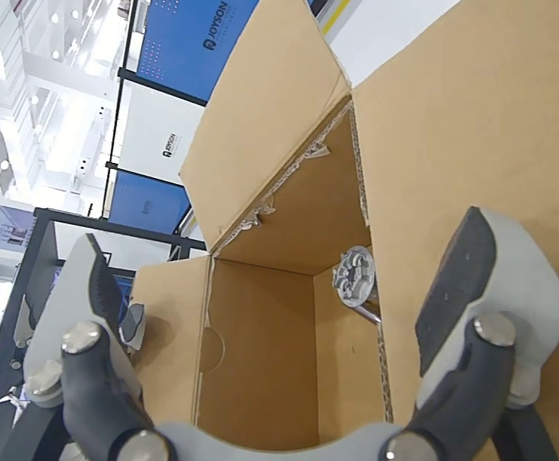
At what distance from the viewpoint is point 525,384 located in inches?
2.95

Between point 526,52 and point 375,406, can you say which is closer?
point 526,52

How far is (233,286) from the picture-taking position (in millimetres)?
451

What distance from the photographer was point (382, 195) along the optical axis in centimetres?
17.8

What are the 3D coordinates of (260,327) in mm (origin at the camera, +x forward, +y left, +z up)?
(445, 26, -122)

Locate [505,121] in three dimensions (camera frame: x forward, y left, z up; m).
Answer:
(0.134, -0.088, 0.041)

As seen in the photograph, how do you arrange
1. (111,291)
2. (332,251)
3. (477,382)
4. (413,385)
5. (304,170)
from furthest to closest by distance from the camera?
(332,251) → (304,170) → (413,385) → (111,291) → (477,382)

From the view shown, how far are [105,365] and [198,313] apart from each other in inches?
14.56

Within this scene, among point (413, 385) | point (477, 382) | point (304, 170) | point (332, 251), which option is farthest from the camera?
point (332, 251)

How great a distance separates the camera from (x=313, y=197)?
12.98 inches

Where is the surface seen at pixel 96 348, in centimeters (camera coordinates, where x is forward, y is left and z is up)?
(8.0, 3.9, -2.6)

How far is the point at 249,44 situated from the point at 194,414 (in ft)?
1.194

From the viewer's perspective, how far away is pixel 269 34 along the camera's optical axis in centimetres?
28.2

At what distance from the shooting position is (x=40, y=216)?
32.26 inches

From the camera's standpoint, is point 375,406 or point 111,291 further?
point 375,406

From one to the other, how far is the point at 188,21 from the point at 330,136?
2299mm

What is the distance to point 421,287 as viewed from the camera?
15.0 cm

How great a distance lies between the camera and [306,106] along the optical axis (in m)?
0.262

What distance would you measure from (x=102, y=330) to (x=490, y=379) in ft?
0.265

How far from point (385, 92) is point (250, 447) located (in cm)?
36.9

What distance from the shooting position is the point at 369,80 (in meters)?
0.209

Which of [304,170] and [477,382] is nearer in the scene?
[477,382]

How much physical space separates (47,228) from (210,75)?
195.6cm
